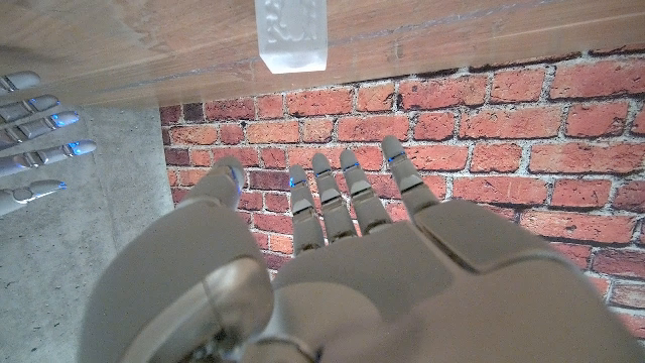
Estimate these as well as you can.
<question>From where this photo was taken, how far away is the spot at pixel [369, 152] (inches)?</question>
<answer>It's 23.2 inches away.</answer>
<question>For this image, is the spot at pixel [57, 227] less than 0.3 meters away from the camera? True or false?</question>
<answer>false</answer>
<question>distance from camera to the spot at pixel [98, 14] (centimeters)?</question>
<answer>I'd say 20.8 centimeters.</answer>
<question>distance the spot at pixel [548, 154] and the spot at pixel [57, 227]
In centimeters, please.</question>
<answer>It comes to 123.8 centimeters.</answer>
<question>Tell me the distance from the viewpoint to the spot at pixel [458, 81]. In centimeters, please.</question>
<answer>About 49.4 centimeters from the camera.</answer>
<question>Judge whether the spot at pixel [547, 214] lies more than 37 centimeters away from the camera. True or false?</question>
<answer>true</answer>
